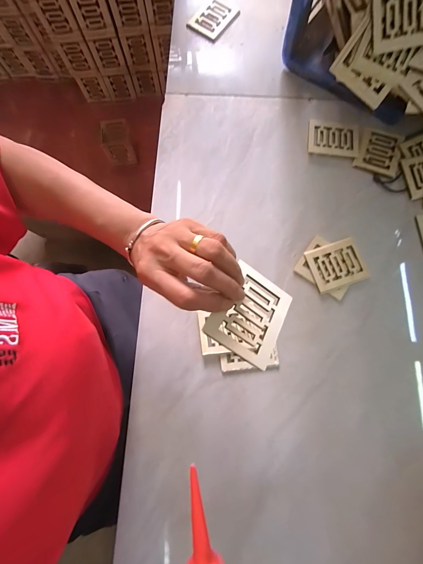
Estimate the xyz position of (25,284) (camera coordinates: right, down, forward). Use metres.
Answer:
(-0.164, 0.002, 0.224)

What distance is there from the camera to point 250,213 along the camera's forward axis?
1.307 ft

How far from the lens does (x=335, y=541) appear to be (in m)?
0.316

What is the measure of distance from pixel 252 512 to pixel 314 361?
20.1 centimetres

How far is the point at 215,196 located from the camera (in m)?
0.399

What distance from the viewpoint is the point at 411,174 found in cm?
39.5

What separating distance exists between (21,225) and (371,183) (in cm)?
48.4

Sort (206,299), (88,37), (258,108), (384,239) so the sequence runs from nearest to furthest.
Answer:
(206,299) → (384,239) → (258,108) → (88,37)

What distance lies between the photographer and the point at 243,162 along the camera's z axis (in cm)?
41.3

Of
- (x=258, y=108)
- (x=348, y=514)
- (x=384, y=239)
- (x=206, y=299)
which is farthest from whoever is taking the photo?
(x=258, y=108)

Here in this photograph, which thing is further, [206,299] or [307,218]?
[307,218]

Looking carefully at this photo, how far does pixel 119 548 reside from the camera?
0.307 m

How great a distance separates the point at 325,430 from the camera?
0.342 metres

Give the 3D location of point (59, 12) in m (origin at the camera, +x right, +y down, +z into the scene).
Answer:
(-0.299, -0.530, 0.500)

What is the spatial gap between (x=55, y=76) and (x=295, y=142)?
739mm

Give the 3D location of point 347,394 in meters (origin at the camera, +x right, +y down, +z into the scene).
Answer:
(0.188, 0.156, 0.351)

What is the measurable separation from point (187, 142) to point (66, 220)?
24.9cm

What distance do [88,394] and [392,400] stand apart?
0.386m

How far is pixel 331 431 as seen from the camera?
342 millimetres

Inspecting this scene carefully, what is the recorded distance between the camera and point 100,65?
0.607m

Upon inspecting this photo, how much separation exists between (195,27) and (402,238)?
0.503 m

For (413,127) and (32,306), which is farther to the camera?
(413,127)

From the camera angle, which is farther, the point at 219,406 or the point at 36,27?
the point at 36,27
